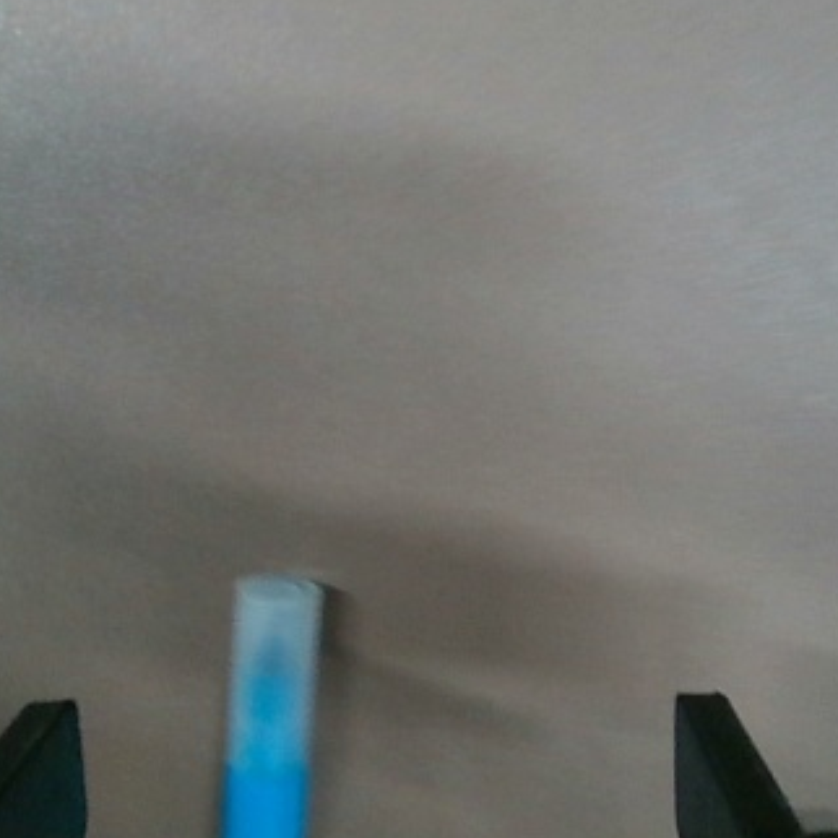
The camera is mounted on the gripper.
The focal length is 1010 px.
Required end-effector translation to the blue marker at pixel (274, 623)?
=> 0.021 m left, then 0.005 m up, then 0.027 m forward.
